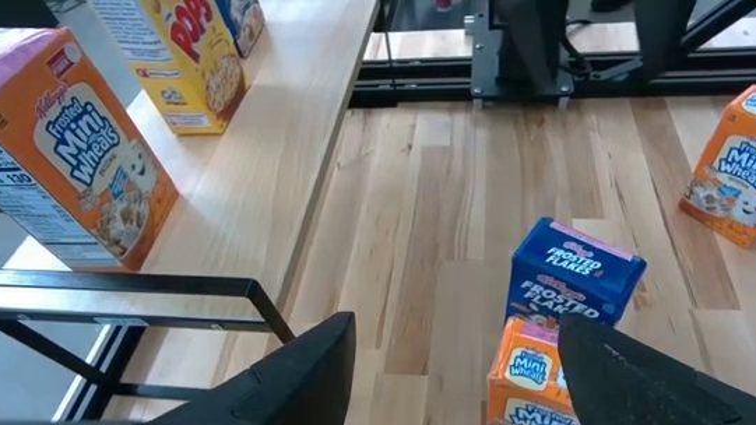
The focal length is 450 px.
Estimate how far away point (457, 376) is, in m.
0.376
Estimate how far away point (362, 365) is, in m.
0.390
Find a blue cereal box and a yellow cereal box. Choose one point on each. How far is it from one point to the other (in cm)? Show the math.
Blue cereal box: at (576, 274), depth ≈ 27.8 cm
Yellow cereal box: at (172, 35), depth ≈ 30.0 cm
Offset across the image ≈ 30.6 cm
Depth offset = 30.0 - 27.8 = 2.2 cm
Total distance = √(offset across the image² + depth offset²) = √(30.6² + 2.2²) = 30.7 cm
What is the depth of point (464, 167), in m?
0.524
